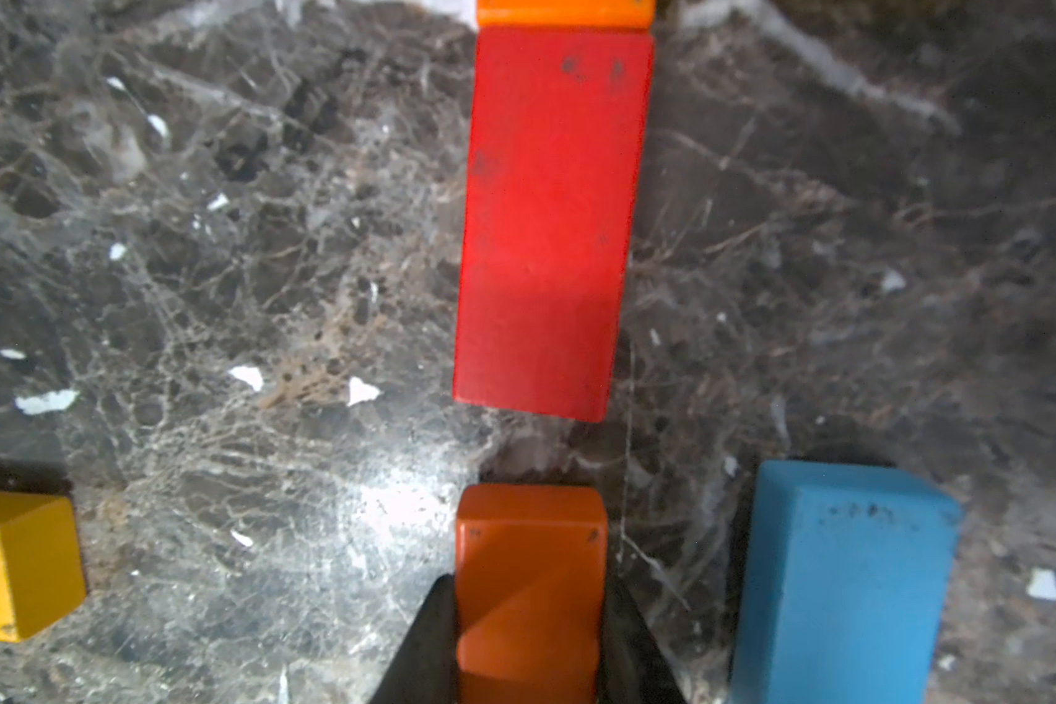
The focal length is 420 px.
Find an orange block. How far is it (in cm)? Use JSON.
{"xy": [531, 534], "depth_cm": 8.1}
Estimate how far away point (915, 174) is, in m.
0.077
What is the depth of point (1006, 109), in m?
0.073
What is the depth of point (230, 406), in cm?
10.1
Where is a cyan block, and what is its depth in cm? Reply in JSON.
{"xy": [853, 537], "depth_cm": 7.4}
